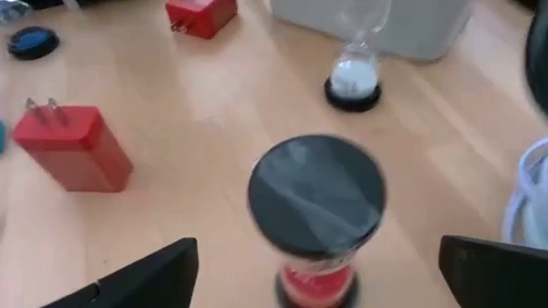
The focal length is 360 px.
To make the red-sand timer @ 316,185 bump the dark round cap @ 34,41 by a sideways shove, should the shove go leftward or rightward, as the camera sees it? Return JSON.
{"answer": "leftward"}
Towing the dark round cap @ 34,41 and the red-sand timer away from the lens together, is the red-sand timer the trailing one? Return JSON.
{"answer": "yes"}
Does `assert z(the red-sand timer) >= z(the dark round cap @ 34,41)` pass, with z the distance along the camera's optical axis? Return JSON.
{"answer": "no"}
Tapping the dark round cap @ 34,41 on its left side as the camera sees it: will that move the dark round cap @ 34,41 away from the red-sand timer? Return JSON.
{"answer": "no"}
